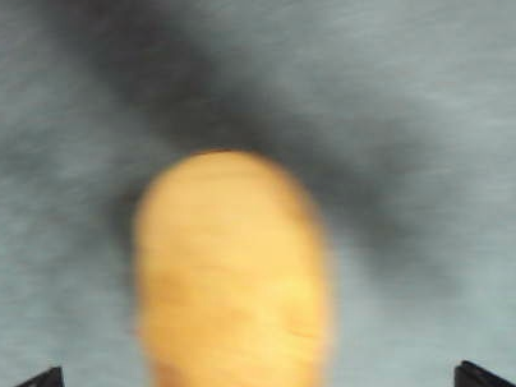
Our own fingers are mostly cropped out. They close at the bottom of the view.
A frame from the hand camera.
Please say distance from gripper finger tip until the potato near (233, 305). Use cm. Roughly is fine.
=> 3cm.
